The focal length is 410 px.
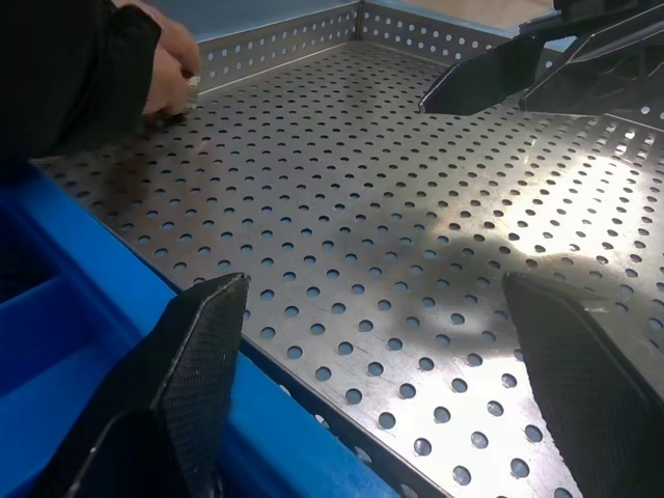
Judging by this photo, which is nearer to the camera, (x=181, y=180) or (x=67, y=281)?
(x=67, y=281)

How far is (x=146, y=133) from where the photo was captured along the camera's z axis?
296 mm

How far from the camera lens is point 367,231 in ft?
0.751

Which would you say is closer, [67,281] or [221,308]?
[221,308]

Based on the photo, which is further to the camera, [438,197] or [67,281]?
[438,197]

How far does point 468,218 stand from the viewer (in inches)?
9.63

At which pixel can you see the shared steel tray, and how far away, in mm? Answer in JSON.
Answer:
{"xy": [414, 259], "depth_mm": 214}

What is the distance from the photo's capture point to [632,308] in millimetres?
196

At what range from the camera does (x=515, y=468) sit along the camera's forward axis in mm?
139

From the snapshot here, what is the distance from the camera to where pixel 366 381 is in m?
0.160

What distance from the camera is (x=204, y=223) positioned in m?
0.230

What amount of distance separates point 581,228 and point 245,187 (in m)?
0.207

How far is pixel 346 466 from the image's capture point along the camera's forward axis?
0.090m

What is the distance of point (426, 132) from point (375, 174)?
0.268ft

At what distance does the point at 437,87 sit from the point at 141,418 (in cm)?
21.5

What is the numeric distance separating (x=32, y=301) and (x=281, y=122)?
23.2 centimetres

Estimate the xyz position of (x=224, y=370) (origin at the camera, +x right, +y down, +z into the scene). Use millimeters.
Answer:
(-23, 25, 88)

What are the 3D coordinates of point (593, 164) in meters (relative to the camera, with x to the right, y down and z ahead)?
(0.199, -0.067, 0.302)
